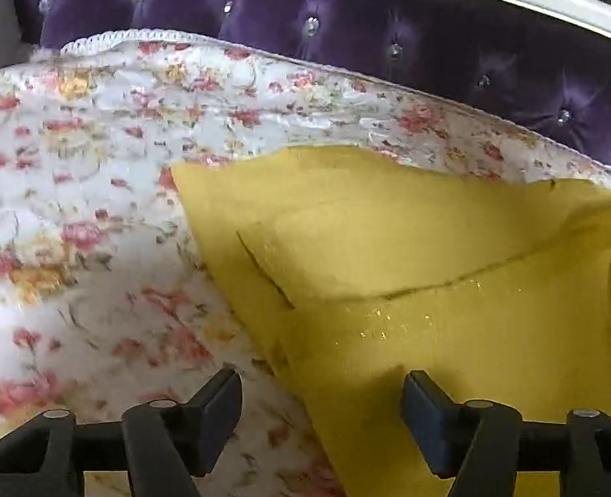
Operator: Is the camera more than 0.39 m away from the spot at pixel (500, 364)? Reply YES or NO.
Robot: NO
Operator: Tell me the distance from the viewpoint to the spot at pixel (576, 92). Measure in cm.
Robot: 42.9 cm
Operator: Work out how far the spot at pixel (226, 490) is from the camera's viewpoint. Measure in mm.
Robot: 130 mm
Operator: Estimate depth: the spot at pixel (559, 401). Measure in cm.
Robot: 17.0 cm
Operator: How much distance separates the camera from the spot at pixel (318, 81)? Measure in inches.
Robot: 16.1 in
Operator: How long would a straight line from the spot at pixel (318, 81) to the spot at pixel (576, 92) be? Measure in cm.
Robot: 26.8 cm
